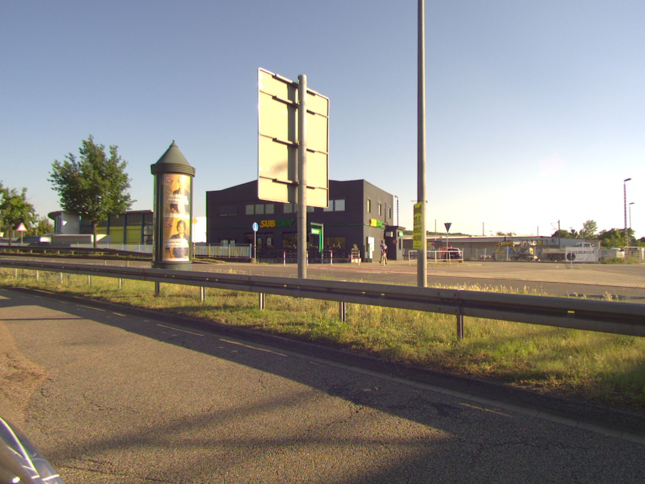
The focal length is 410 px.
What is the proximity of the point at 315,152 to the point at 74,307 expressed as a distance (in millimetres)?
7007

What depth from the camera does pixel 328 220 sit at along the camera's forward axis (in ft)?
125

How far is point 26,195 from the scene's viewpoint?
4120 centimetres

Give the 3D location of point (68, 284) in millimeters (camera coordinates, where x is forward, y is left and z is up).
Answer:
(13109, 7919, -1292)

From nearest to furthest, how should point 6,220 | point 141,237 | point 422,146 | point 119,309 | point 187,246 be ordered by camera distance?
1. point 422,146
2. point 119,309
3. point 187,246
4. point 6,220
5. point 141,237

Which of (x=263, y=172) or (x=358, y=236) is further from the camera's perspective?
(x=358, y=236)

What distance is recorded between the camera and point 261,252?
39.8 metres

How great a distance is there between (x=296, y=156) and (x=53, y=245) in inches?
1677

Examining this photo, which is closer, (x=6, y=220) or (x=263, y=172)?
(x=263, y=172)

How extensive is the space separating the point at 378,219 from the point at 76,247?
30240 mm

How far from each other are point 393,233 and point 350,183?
355 inches

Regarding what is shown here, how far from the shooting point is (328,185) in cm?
1137

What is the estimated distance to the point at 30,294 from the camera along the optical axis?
12.8 m

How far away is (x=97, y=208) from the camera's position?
35.1 meters

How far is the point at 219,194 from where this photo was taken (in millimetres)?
43529

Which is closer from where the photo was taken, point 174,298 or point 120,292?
point 174,298

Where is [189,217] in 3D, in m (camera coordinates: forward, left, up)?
(16.98, 5.42, 0.97)

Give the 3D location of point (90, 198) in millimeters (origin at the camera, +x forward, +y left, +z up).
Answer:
(35241, 19547, 3606)

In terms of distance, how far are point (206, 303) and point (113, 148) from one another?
3232 cm

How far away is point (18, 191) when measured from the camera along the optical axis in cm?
4064

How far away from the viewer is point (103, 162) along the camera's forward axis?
115 feet

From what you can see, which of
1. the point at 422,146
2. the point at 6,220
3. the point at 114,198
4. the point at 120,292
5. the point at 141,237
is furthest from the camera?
the point at 141,237

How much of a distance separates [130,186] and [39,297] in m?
27.4
